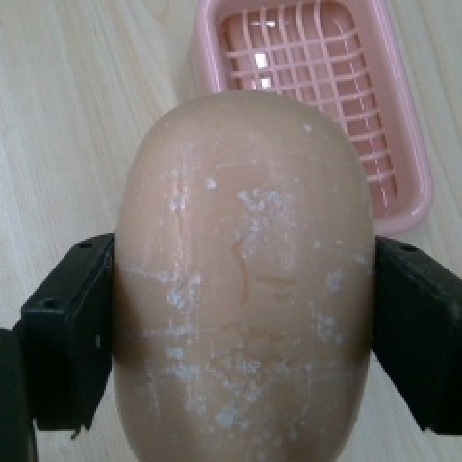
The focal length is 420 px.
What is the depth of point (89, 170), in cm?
19.9
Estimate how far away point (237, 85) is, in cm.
18.9
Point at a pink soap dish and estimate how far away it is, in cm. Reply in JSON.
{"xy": [308, 51], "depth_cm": 19.2}
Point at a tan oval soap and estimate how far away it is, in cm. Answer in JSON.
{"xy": [243, 282], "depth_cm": 7.2}
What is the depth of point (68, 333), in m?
0.065
